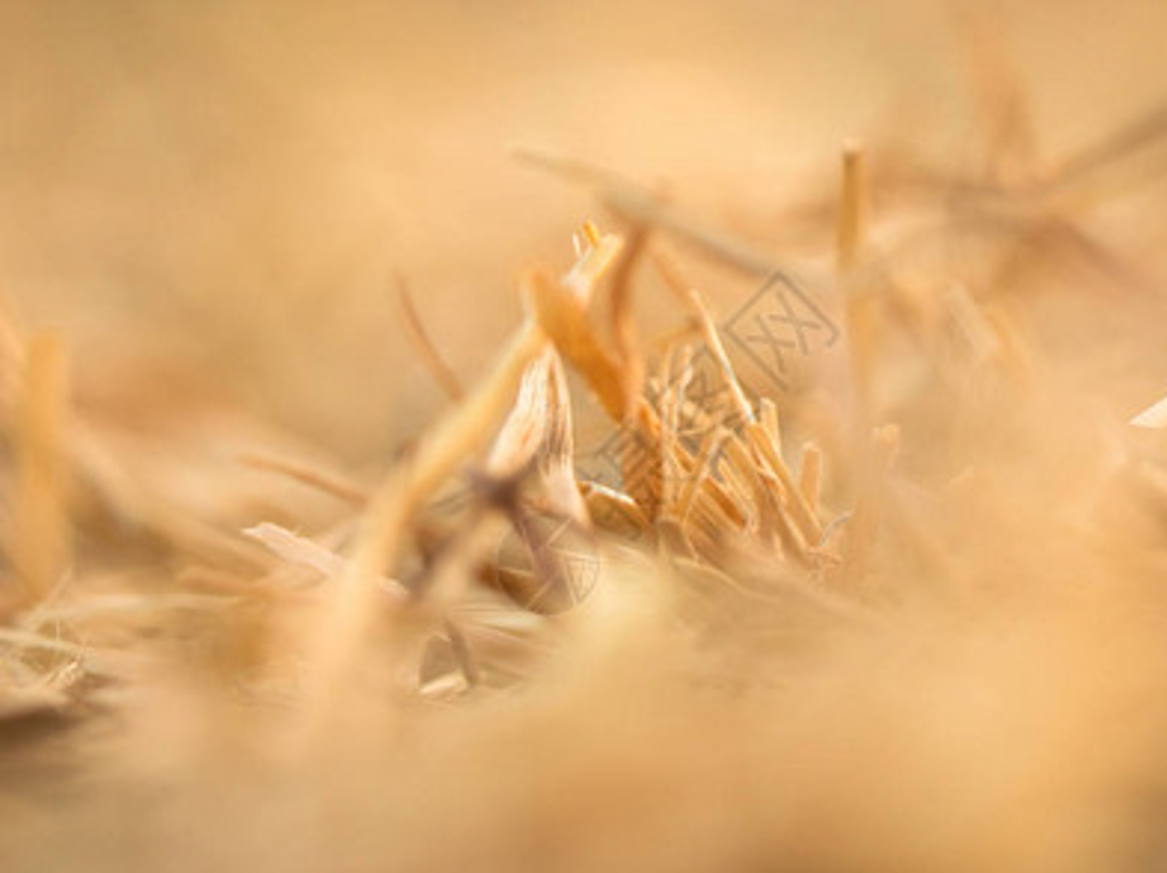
1. What's the camera's distance to the dry plant stem seen at (399,521)?
0.325 metres
2. Estimate the real-world distance between the dry plant stem seen at (399,521) and point (46,577).
0.120 metres
3. What's the z-distance of point (1162,316) from the camera?
0.496 metres
4. Which of the two, point (46,577) or point (886,574), is further from the camera?
point (46,577)
5. What depth would a depth sensor at the camera report for point (1058,476)?
0.392 metres
6. What is the direct line distance between point (886,574) and point (1058,476)?
0.051 metres
